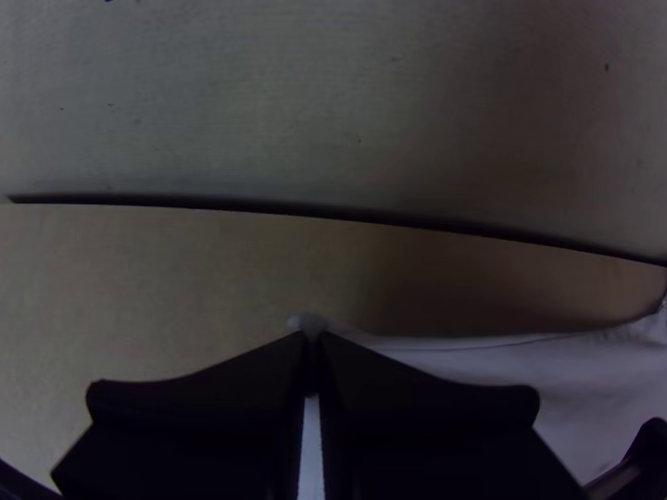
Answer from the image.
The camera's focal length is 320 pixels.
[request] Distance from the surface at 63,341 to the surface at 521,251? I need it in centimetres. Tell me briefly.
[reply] The real-world distance between the surface at 521,251 and the surface at 63,341 is approximately 31.9 cm.
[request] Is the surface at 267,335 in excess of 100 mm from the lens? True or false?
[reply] True.
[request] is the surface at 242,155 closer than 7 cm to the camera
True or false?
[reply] False.
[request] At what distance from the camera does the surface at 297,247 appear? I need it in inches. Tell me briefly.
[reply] Along the camera's viewing axis, the surface at 297,247 is 7.3 in out.
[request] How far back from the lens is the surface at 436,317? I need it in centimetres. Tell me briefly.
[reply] Relative to the camera, the surface at 436,317 sits at a depth of 18.0 cm.
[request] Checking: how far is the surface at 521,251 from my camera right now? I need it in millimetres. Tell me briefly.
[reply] The camera sees the surface at 521,251 at a depth of 209 mm.
